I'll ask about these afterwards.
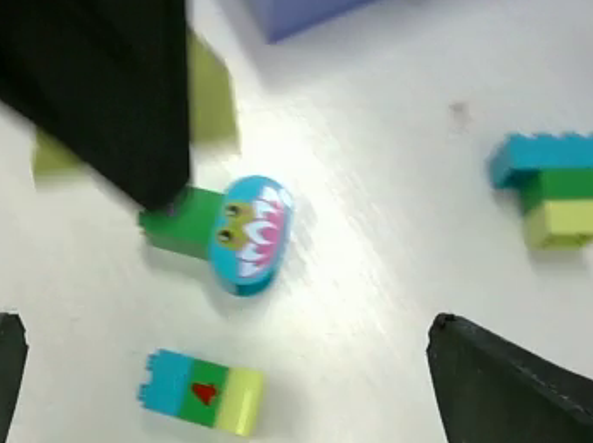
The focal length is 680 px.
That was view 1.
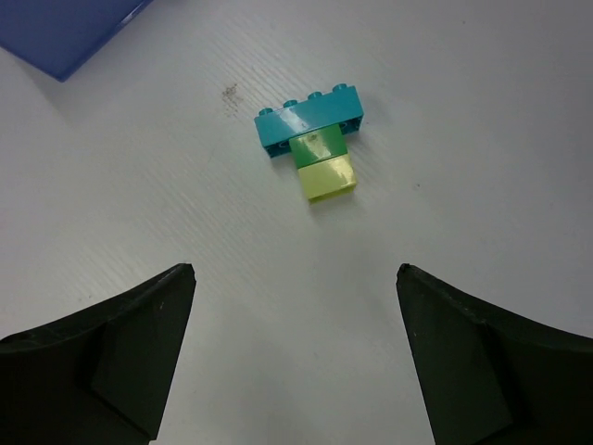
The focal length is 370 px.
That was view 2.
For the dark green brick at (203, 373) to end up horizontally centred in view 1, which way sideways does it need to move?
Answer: Right.
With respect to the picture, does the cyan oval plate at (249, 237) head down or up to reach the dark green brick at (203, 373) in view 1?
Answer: Down.
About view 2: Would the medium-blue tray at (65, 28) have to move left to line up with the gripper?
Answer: Nope.
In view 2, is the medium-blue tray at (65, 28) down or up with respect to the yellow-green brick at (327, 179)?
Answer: Up.
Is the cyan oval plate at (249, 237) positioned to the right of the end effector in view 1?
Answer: Yep.
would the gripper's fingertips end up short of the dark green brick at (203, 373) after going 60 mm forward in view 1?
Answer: Yep.
